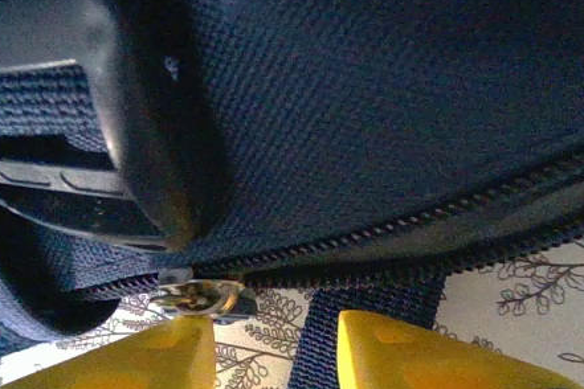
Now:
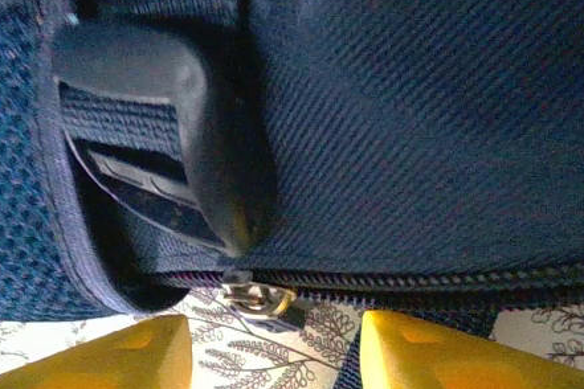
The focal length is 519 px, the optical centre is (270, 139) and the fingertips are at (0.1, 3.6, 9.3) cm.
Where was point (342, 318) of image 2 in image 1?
[288, 304]
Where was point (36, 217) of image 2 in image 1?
out of view
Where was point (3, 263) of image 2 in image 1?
out of view
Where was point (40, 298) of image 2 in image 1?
out of view
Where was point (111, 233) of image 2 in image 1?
[16, 251]
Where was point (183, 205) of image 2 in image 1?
[107, 199]
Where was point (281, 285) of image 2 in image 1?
[226, 276]
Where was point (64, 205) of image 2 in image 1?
out of view
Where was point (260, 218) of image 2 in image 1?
[202, 199]
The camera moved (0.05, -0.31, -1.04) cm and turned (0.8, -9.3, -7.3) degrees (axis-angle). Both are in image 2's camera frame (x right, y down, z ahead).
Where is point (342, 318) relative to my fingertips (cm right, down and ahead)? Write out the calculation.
Same point in image 1: (288, 304)
Lens distortion: small
Corrected for the turn = (288, 304) rotated by (-0.8, 9.3, 7.3) degrees = (351, 321)
Parallax in x = 351 - 342 = 9 px, too small to triangulate
Depth by eye: about 12.2 cm
Right of the camera = (x - centre x) * depth / focal length = (342 - 270) * 12.2 / 519 = 1.7 cm
Down from the camera = (y - centre y) * depth / focal length = (318 - 139) * 12.2 / 519 = 4.2 cm
Offset = (right, down, depth) - fingertips = (1.7, 4.2, 12.2) - (0.1, 3.6, 9.3) = (1.6, 0.6, 2.9) cm
Would closing now pinch that exact spot? no
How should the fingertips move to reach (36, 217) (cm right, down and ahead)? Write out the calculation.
Same point in image 1: out of view, so can't triangulate
Depth by eye: about 9.2 cm
Right of the camera = (x - centre x) * depth / focal length = (36 - 270) * 9.2 / 519 = -4.1 cm
Down from the camera = (y - centre y) * depth / focal length = (217 - 139) * 9.2 / 519 = 1.4 cm
Offset = (right, down, depth) - fingertips = (-4.1, 1.4, 9.2) - (0.1, 3.6, 9.3) = (-4.2, -2.2, -0.1) cm
Would closing now pinch that exact spot? no
